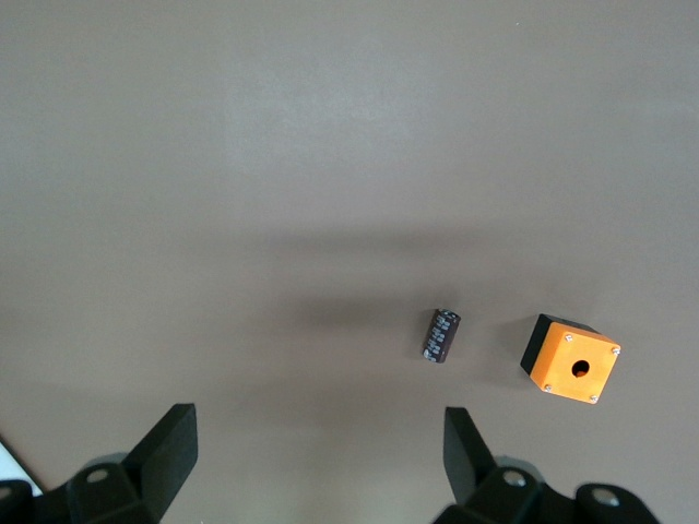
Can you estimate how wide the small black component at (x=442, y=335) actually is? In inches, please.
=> 1.3 in
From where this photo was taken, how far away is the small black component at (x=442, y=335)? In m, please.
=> 0.518 m
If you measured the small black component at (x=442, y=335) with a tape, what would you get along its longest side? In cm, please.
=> 6.8 cm
